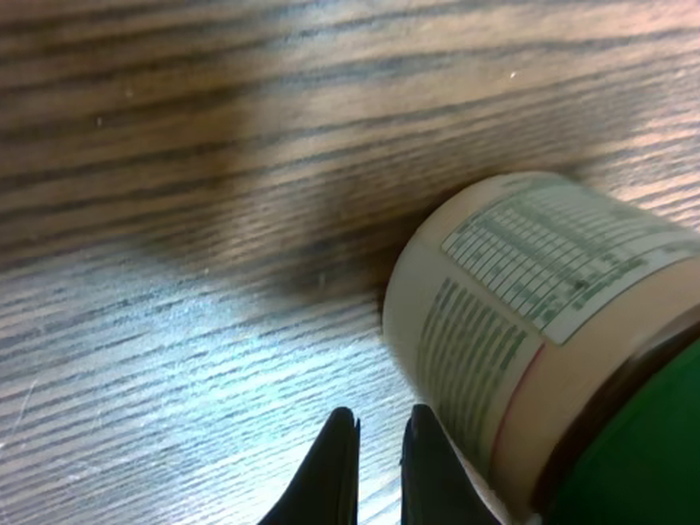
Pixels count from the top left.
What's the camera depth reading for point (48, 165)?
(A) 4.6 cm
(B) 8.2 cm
(B) 8.2 cm
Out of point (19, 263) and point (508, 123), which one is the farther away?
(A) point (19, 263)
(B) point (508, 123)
(B) point (508, 123)
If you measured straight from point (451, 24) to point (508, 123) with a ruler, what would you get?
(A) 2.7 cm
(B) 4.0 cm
(A) 2.7 cm
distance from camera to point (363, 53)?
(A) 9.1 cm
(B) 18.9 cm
(A) 9.1 cm
